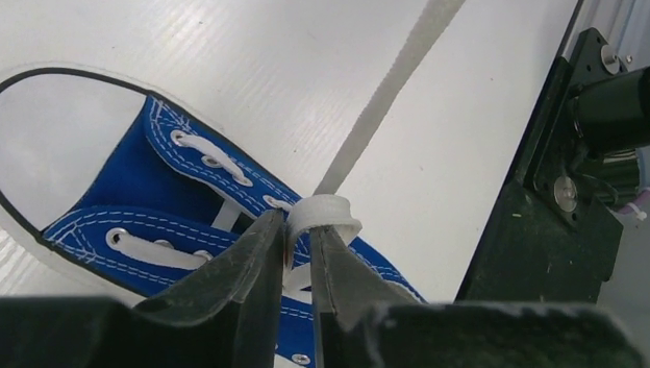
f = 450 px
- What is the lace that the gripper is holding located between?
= The two gripper fingers
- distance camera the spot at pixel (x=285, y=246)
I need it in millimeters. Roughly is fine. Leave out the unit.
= 137
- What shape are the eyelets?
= Round, like small rings
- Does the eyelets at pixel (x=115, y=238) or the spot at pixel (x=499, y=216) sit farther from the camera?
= spot at pixel (x=499, y=216)
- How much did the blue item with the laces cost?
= Can't tell from the photo
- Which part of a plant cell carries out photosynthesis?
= The chloroplast
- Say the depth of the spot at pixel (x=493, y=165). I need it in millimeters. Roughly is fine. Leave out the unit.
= 347
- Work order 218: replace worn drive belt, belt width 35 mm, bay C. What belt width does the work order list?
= 35 mm
